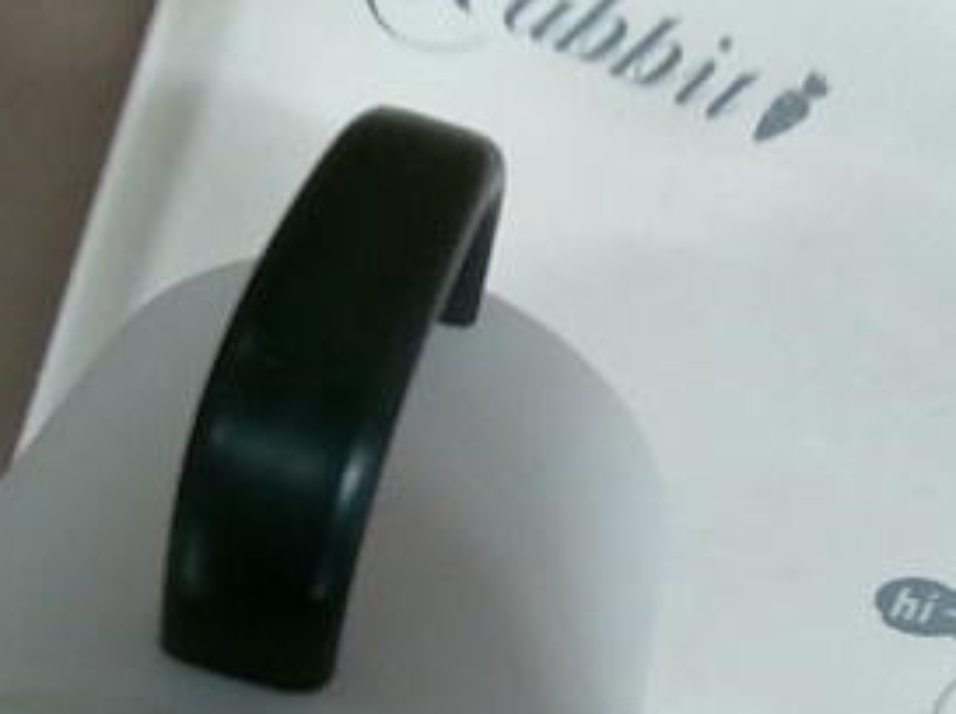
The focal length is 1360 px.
<question>How far should the jaws open to grab the black handle (inches)?</question>
<answer>Close to 0.6 inches.</answer>
<question>the depth at the black handle (inches)?</question>
<answer>Roughly 4.4 inches from the viewpoint.</answer>
<question>Work out how long the black handle is. (Unit: inches)</question>
<answer>2.3 inches end to end.</answer>
<question>Tell me the distance from the viewpoint to the white cup. (Unit: inches)</question>
<answer>5.2 inches or so.</answer>
